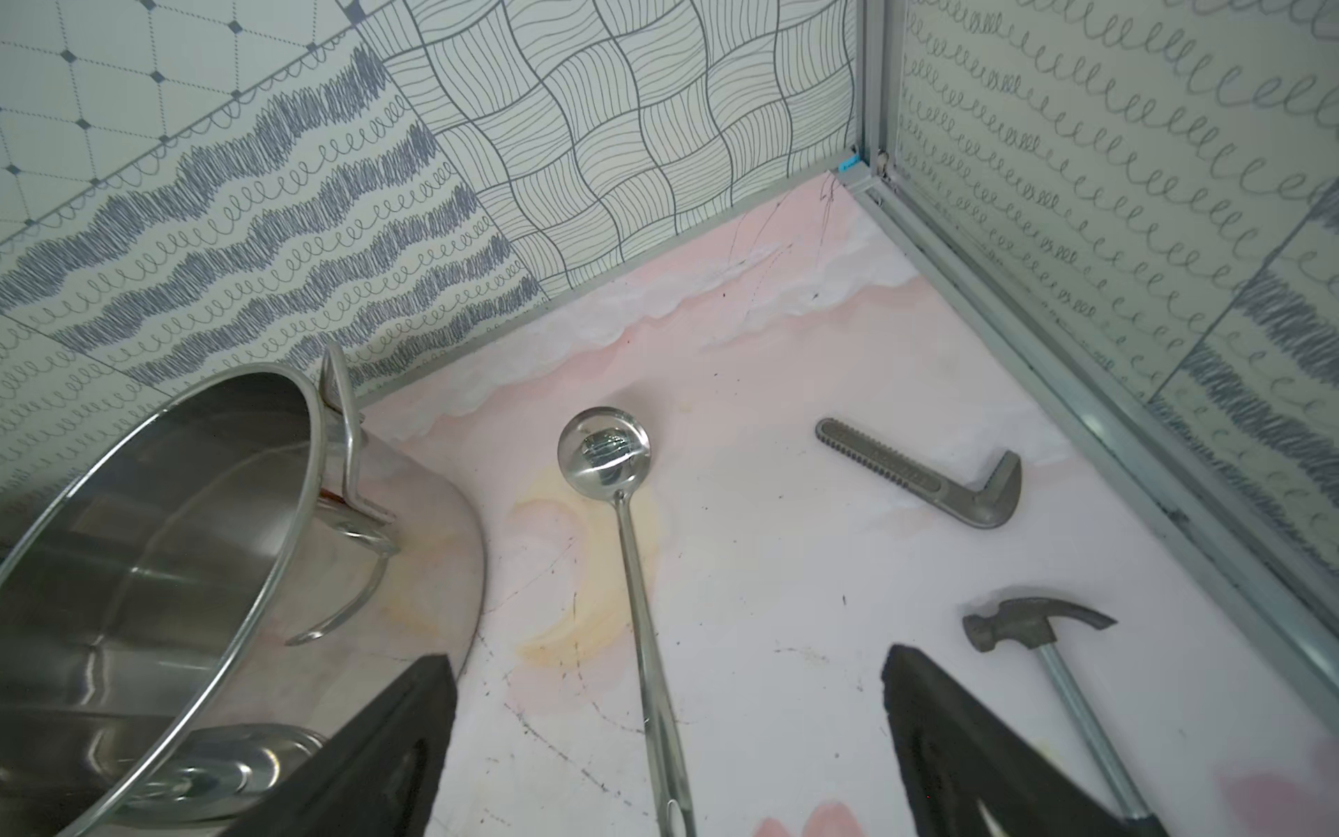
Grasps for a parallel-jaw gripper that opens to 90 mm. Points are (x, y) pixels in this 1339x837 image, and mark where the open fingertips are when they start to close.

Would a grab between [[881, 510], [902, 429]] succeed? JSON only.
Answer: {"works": true}

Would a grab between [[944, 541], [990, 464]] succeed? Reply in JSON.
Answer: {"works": false, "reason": "finger_hits_object"}

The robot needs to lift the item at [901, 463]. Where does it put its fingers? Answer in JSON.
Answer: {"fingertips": [[898, 509], [911, 446]]}

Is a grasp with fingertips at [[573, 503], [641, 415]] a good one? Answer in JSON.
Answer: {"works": true}

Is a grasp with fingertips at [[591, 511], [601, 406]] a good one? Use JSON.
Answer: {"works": true}

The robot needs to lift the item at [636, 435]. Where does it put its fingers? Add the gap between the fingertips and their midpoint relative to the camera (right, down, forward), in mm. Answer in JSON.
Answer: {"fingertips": [[566, 498], [647, 415]], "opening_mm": 90, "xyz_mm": [-45, 36, 378]}

